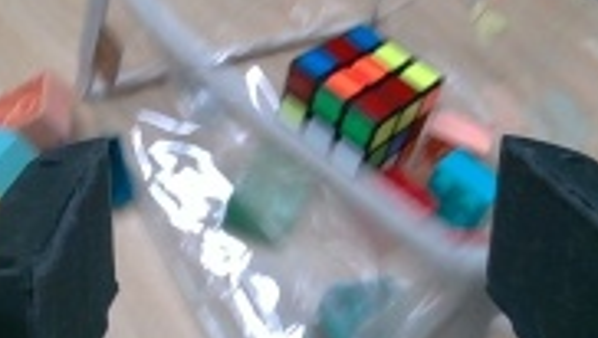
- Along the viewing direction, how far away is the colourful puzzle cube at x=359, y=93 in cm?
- 33.8 centimetres
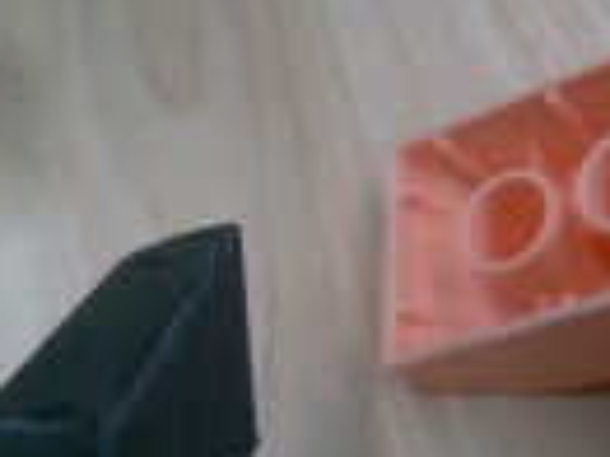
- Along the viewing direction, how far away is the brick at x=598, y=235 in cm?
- 11.0 centimetres
